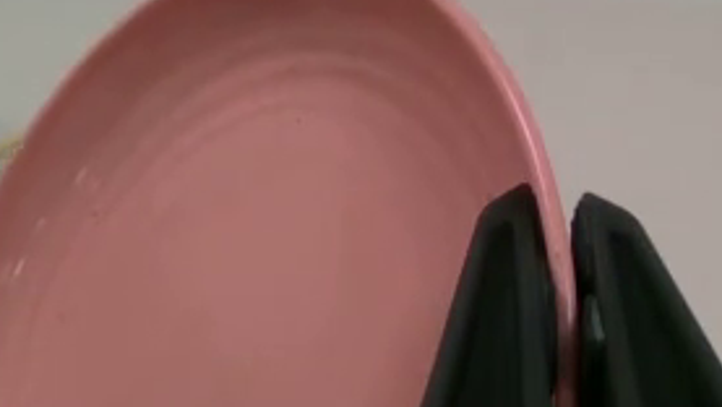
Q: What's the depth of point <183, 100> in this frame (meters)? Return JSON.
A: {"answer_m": 0.183}
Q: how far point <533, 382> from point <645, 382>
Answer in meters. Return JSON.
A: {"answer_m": 0.012}
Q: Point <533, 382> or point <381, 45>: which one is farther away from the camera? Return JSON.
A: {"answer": "point <381, 45>"}
